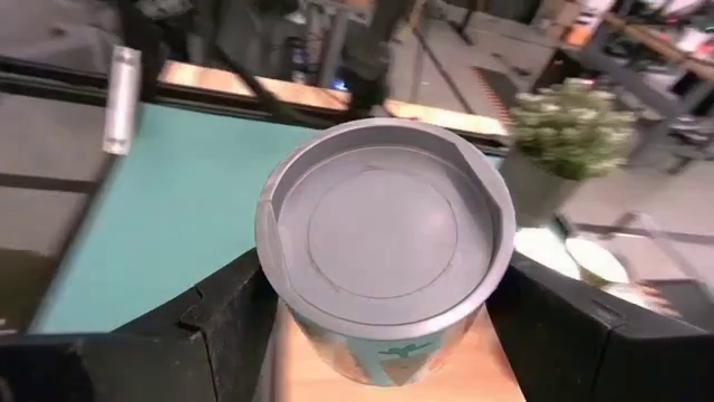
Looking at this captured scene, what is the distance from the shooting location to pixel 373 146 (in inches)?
4.42

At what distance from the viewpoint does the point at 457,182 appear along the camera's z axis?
10.1 centimetres

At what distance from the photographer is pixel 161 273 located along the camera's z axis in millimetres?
395

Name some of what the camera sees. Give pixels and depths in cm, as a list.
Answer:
- silver-topped can (385, 239): 9.4 cm

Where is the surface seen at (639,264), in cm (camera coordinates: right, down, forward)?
(158.5, 35.2, 200.7)

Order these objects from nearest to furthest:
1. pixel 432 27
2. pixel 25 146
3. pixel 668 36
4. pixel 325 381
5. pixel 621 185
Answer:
pixel 325 381 < pixel 25 146 < pixel 621 185 < pixel 668 36 < pixel 432 27

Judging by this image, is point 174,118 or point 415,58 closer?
point 174,118

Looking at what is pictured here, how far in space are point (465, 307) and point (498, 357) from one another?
14.26 inches

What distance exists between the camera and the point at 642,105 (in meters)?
3.14

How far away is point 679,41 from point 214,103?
3697mm

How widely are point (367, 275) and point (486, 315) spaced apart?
38.1 centimetres

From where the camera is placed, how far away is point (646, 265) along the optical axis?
6.620ft

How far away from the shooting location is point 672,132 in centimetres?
295.7

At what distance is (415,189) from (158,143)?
21.03 inches

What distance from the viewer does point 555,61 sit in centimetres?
348.9

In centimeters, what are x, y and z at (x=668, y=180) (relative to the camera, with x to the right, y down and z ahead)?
(257.6, -16.5, 296.2)

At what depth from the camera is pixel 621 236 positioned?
2.17 meters

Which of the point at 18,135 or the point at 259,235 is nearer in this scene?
the point at 259,235
